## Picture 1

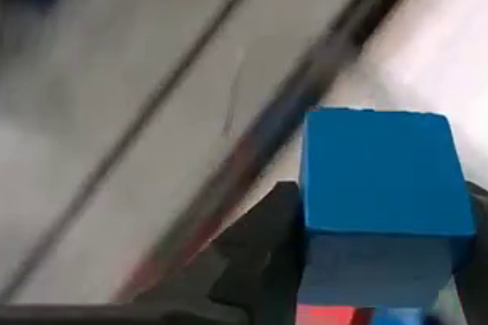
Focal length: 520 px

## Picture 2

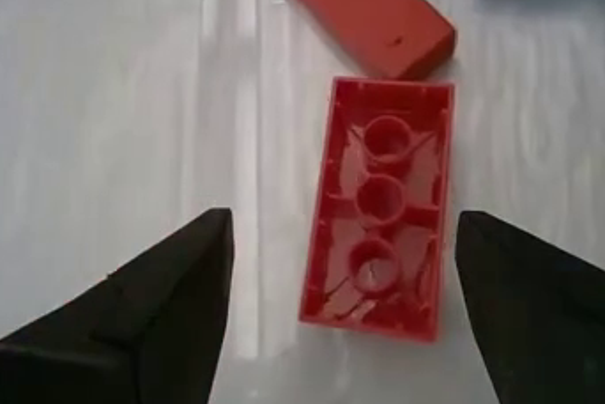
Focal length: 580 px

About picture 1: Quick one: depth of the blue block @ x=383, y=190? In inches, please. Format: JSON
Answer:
{"result_in": 3.6}
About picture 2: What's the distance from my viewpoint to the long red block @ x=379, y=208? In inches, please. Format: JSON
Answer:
{"result_in": 5.7}
